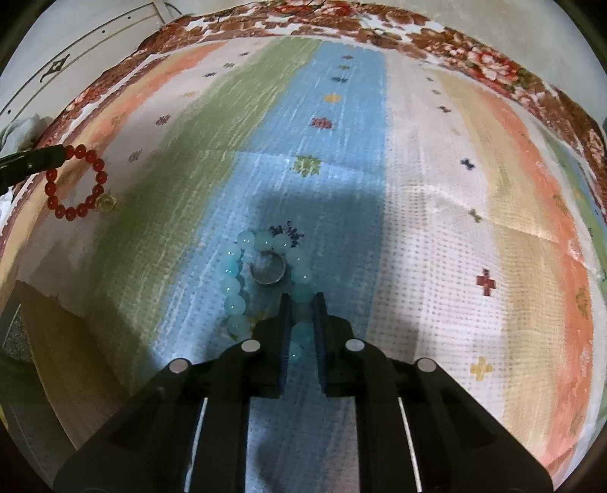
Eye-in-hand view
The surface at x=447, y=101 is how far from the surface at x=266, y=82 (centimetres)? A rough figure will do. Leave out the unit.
25
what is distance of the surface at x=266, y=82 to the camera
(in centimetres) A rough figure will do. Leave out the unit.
24
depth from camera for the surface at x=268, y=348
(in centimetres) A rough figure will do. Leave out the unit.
8
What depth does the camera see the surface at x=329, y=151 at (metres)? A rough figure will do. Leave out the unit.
0.17
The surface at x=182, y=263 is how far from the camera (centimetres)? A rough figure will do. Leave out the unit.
13
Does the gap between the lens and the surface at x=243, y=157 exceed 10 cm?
Yes.
